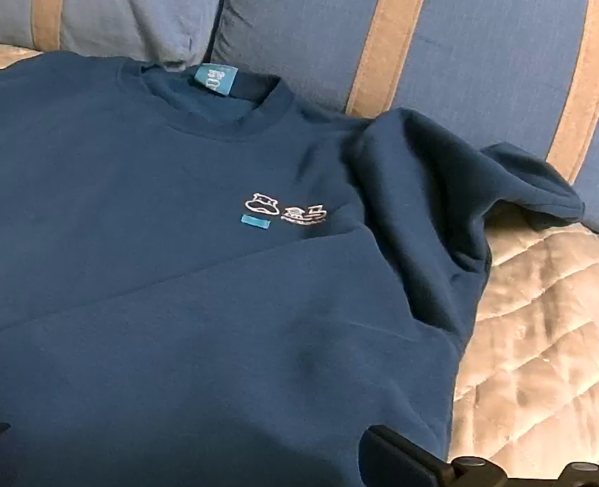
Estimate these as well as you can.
Give me the difference in range between the surface at column 349, row 55 and the small white logo at column 288, row 215, the first being farther. [millimeters] -> 119 millimetres
Give me the difference in range between the surface at column 495, row 257 and the surface at column 81, row 236, the first being farther. [millimeters] -> 129 millimetres
Give me the difference in range between the dark blue sweatshirt at column 86, row 248 and the surface at column 143, row 333, the first being farther. [millimeters] -> 47 millimetres
Range to the surface at column 359, row 344? [millimeters] -> 259 millimetres
From this vantage point, how far off is the surface at column 569, row 302? [millimeters] -> 390 millimetres
what depth is the surface at column 504, row 397 at
[millimeters] -> 290 millimetres
